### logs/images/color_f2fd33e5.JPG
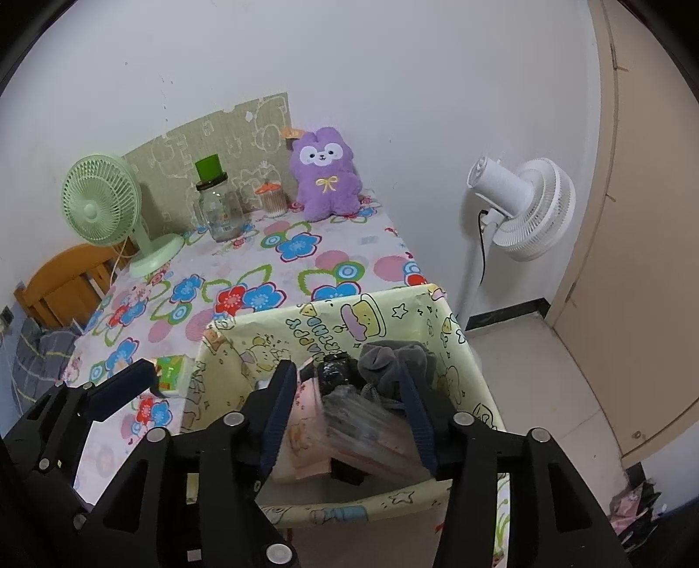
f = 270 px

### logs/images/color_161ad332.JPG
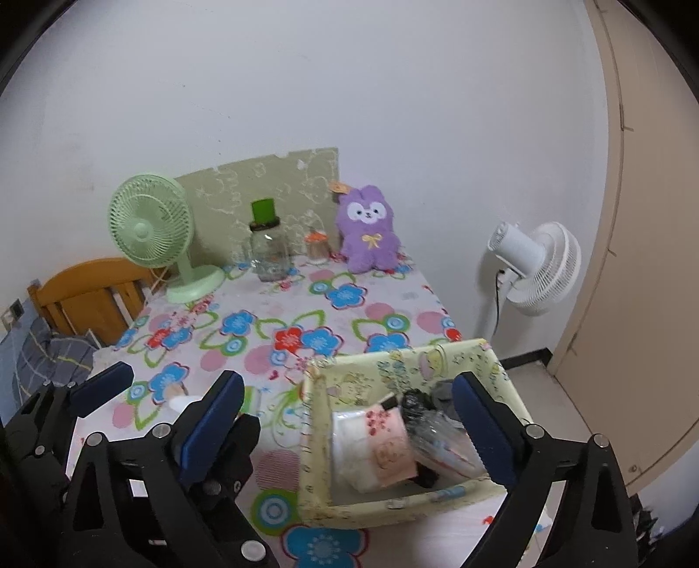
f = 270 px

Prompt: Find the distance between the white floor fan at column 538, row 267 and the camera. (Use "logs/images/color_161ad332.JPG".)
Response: about 59.7 cm

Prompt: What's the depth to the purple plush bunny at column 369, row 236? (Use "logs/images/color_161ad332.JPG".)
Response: about 59.5 cm

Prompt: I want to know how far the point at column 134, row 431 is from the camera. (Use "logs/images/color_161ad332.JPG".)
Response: about 27.4 cm

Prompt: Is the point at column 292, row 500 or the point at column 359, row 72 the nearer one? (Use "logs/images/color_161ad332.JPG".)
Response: the point at column 292, row 500

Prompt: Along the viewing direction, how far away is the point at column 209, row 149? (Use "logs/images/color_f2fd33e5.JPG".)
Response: about 51.8 cm

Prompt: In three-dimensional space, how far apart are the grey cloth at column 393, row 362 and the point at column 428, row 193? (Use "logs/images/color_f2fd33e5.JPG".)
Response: about 64.3 cm

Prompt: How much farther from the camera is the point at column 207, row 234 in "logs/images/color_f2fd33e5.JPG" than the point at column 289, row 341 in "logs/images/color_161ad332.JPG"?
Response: 15.5 cm

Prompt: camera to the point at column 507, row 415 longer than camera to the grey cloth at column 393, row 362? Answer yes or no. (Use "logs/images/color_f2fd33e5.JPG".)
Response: yes

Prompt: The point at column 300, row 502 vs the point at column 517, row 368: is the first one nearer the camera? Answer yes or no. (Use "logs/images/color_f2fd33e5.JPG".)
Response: yes

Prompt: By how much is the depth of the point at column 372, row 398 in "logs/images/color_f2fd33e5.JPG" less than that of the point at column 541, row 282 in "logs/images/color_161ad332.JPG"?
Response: 39.2 cm

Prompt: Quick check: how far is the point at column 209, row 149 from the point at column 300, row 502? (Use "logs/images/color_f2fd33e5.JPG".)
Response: about 70.0 cm

